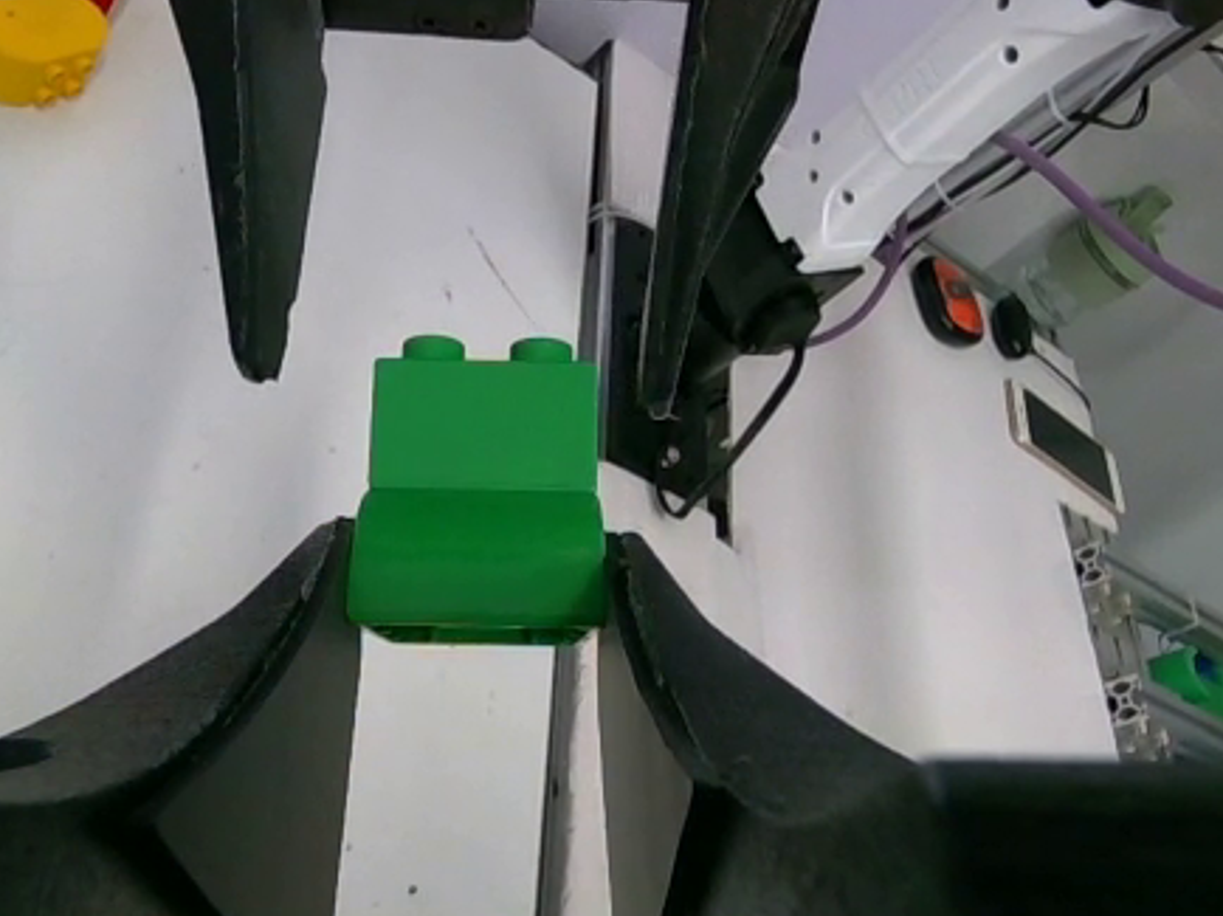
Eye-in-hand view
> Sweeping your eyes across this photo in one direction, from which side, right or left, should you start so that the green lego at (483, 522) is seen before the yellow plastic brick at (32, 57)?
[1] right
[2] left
1
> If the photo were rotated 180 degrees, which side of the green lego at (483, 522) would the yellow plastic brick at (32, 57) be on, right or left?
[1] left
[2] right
2
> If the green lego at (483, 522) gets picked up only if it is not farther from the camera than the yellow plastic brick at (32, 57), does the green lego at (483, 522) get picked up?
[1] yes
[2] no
1
